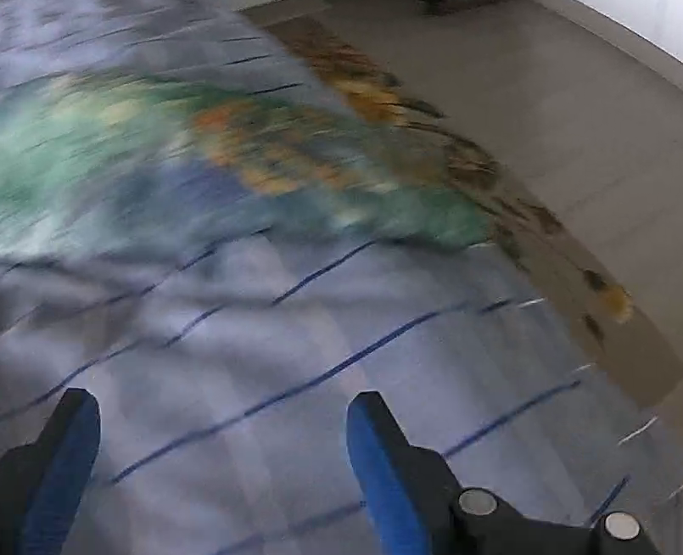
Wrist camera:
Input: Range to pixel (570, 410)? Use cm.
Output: 19.4 cm.
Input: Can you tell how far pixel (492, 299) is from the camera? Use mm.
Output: 238 mm.
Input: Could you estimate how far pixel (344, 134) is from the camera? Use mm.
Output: 289 mm.
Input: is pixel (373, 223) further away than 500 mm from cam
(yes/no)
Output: No.
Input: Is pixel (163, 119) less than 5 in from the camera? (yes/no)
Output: No.
